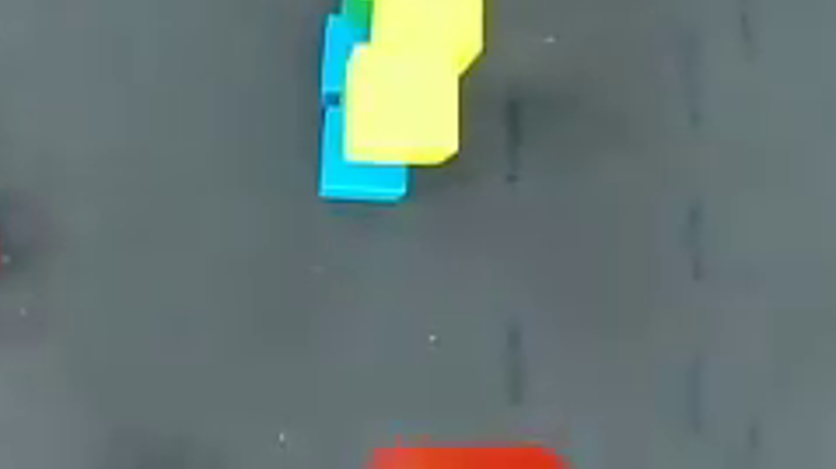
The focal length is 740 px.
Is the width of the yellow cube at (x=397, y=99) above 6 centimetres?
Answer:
No
